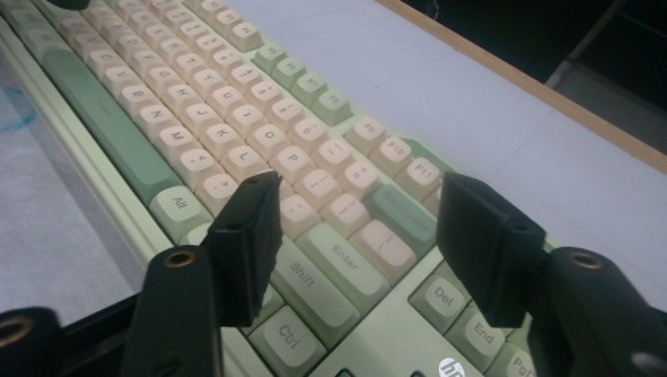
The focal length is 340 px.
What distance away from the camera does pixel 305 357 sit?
113 mm

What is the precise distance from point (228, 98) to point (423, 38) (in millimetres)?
277

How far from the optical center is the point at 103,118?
160 mm

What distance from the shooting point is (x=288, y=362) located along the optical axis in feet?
0.36

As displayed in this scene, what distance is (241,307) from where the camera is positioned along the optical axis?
0.239 ft

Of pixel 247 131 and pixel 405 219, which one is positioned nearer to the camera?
pixel 405 219

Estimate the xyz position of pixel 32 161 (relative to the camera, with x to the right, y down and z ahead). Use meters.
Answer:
(-0.149, -0.014, 0.169)

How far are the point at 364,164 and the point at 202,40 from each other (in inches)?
5.22

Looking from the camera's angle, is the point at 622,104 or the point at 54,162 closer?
the point at 54,162

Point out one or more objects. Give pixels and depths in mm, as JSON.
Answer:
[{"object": "long green space bar", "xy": [101, 118], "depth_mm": 160}]

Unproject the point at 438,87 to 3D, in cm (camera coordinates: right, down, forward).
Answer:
(10.1, -9.4, 31.3)

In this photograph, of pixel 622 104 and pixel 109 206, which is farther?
pixel 622 104

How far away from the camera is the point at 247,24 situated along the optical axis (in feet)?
0.75

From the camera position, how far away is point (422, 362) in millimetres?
125

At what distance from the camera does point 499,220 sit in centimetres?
7.5

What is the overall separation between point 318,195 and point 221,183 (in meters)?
0.04

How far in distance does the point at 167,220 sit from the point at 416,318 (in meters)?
0.11

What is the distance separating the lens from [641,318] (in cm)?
5.2
